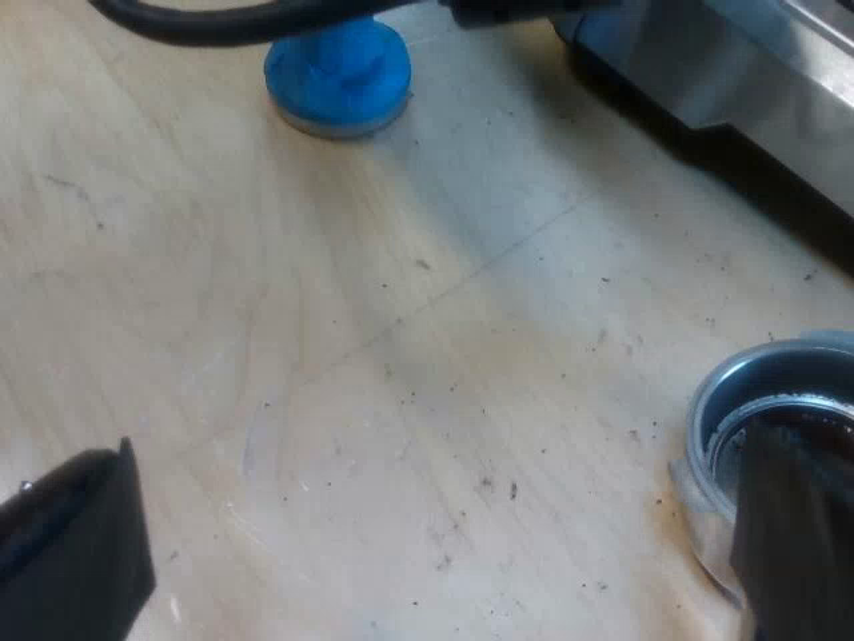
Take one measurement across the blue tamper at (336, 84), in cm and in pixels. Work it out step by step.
Physical size ~ 4.8 cm
Endpoints: (275, 102), (410, 63)
Apparent size = sqrt((410 - 275)**2 + (102 - 63)**2) = 141 px
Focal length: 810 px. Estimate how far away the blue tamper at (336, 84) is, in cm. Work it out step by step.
Depth = focal length * physical size / apparent size = 810 * 4.8 / 141 = 27.6 cm
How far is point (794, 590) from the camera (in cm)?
9.3
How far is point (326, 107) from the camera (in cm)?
27.3
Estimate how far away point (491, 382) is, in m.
0.23
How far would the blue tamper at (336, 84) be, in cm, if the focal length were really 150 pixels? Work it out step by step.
Depth = focal length * physical size / apparent size = 150 * 4.8 / 141 = 5.1 cm
